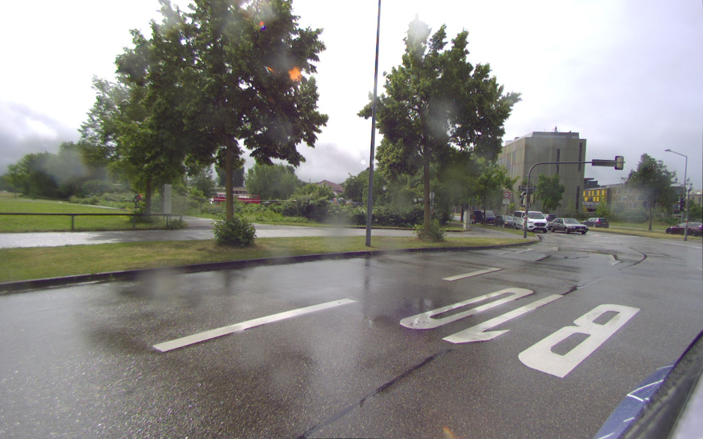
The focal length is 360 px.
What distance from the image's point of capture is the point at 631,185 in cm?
5317

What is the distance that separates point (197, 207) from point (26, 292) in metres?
33.0

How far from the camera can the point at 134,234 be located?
1406 cm

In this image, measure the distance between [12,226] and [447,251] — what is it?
16638 millimetres

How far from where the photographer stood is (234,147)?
1354 centimetres

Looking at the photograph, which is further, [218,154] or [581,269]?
[218,154]

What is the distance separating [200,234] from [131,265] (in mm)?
7242

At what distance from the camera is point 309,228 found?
2046cm

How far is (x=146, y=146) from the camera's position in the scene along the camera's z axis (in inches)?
388

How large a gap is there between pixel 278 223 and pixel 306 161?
10.2 metres

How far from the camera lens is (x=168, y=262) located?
8.41 meters

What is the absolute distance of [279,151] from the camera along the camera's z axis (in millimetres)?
13355

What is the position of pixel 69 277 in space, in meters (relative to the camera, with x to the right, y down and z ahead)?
(-5.10, 1.10, 6.69)

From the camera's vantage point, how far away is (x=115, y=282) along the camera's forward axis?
6.53 meters

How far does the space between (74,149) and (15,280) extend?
1257 cm

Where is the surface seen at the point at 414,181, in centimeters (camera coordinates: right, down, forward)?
(746, -361, 4005)

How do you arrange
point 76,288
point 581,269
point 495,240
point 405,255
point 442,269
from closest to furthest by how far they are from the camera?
point 76,288
point 442,269
point 581,269
point 405,255
point 495,240

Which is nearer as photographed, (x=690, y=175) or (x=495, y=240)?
(x=495, y=240)

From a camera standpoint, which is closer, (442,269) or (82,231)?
(442,269)

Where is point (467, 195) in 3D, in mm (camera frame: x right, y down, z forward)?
(13860, -2228, 41741)

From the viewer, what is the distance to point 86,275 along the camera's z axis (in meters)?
6.87

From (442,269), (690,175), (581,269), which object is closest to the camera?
(442,269)

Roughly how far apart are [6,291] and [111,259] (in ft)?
8.75
